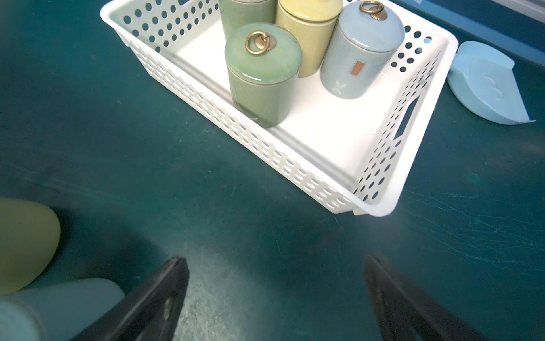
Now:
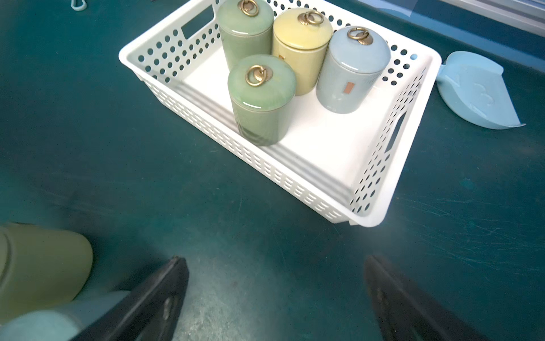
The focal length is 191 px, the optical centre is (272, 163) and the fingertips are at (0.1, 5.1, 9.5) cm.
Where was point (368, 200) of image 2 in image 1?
[376, 188]
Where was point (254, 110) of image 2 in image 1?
[254, 82]
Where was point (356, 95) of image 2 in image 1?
[364, 78]
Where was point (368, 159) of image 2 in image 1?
[374, 147]
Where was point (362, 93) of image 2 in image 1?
[369, 77]
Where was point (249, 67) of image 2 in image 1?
[250, 33]
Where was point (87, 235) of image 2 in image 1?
[58, 214]
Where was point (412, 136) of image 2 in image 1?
[427, 121]
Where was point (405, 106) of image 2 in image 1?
[417, 92]
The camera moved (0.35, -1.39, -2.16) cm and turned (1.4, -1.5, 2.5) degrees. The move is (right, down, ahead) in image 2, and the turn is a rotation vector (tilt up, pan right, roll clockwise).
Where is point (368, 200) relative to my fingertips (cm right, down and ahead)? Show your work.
Same point in image 1: (376, 188)
Lens distortion: small
Corrected for the turn = (376, 188) rotated by (-1.4, 1.5, -2.5) degrees = (384, 188)
Shift in x = 384 - 368 = 16 px
Pixels from centre = 384 - 272 = 112 px
Depth = (focal length · move right - pixels from centre · move ahead) / shift = (191 · 0.35 - 112 · (-2.16)) / 16 = (66.85 - (-241.92)) / 16 = 308.77 / 16 = 19.3 cm
Right of the camera ≈ 9.8 cm
Down from the camera ≈ 3.5 cm
From the fingertips = (right, down, depth) - fingertips = (9.8, 3.5, 19.3) - (0.1, 5.1, 9.5) = (9.7, -1.6, 9.8) cm
Between the fingers? no
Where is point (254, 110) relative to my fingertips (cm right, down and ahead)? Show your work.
Same point in image 1: (254, 82)
Lens distortion: small, but non-square pixels can throw off triangulation
Depth by eye ≈ 21.3 cm
Right of the camera ≈ -2.0 cm
Down from the camera ≈ -5.5 cm
From the fingertips = (right, down, depth) - fingertips = (-2.0, -5.5, 21.3) - (0.1, 5.1, 9.5) = (-2.1, -10.6, 11.8) cm
Between the fingers? no
